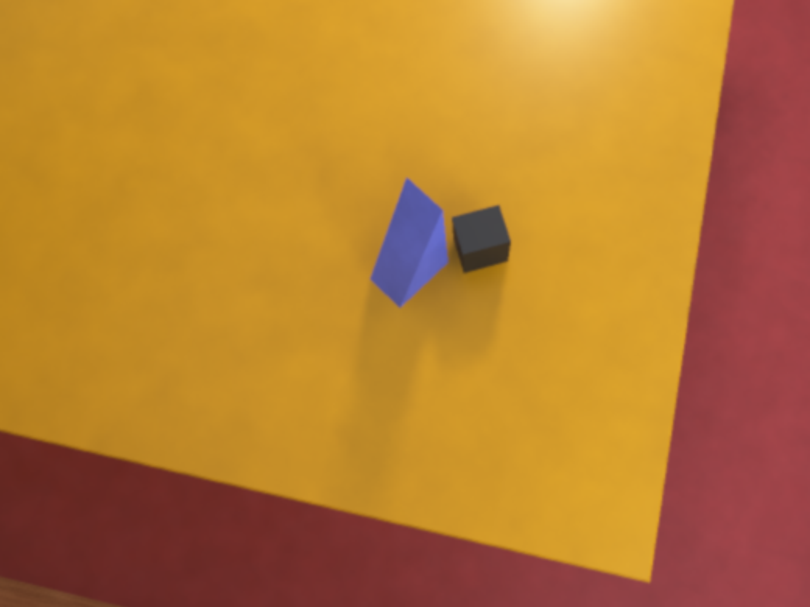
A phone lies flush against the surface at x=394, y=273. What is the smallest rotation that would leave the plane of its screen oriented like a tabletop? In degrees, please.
62
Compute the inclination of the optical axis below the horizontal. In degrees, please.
72
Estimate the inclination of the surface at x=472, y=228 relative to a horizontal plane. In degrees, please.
0
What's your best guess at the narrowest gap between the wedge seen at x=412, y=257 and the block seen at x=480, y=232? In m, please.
0.012
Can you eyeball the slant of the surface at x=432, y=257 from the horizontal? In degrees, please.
90
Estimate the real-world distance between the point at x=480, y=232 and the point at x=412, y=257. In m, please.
0.069
